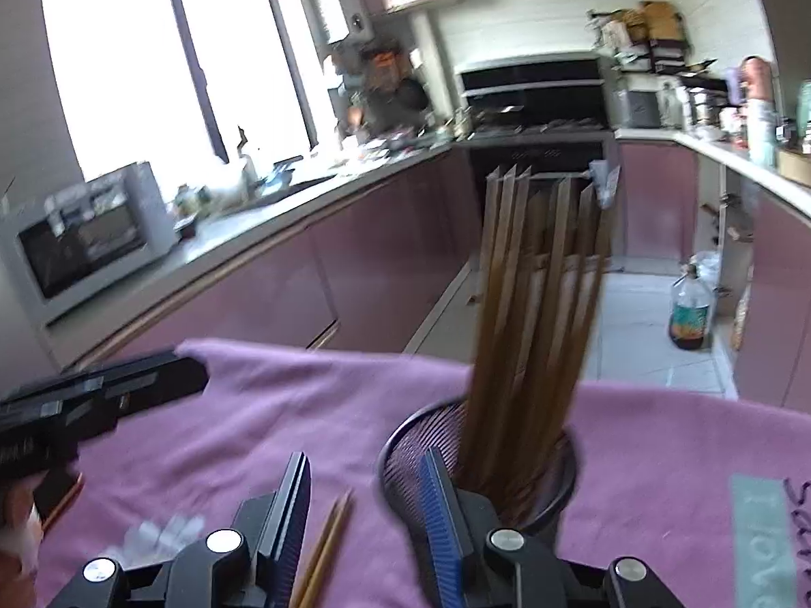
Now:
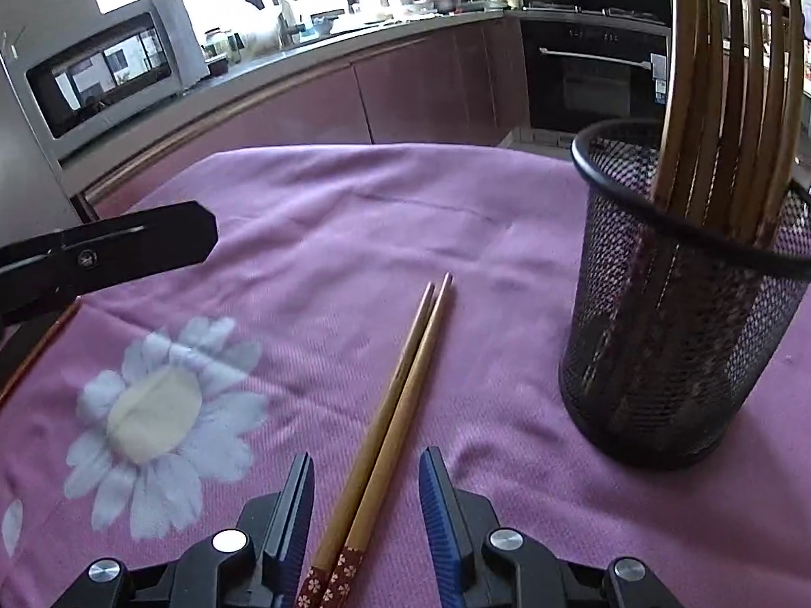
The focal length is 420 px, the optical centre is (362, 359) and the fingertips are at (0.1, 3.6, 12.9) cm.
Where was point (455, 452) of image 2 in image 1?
out of view
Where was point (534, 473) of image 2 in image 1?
out of view
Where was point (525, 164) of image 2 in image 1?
[421, 376]
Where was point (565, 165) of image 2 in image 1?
[455, 371]
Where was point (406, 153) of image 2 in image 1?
[331, 368]
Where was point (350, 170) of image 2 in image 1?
[289, 380]
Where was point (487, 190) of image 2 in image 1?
[390, 403]
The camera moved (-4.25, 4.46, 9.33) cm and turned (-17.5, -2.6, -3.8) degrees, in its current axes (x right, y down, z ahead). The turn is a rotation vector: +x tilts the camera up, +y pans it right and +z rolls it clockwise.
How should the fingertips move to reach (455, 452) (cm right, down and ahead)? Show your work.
Match in image 1: out of view, so can't triangulate
Depth ~ 14.6 cm
Right of the camera ~ 3.3 cm
Down from the camera ~ 3.4 cm
Offset = (right, down, depth) - fingertips = (3.3, 3.4, 14.6) - (0.1, 3.6, 12.9) = (3.2, -0.2, 1.7) cm
If I closed now, would that point be between the fingertips? no
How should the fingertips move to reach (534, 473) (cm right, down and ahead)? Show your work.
Match in image 1: out of view, so can't triangulate
Depth ~ 13.3 cm
Right of the camera ~ 5.9 cm
Down from the camera ~ 3.9 cm
Offset = (right, down, depth) - fingertips = (5.9, 3.9, 13.3) - (0.1, 3.6, 12.9) = (5.8, 0.3, 0.4) cm
If I closed now, would that point be between the fingertips? no
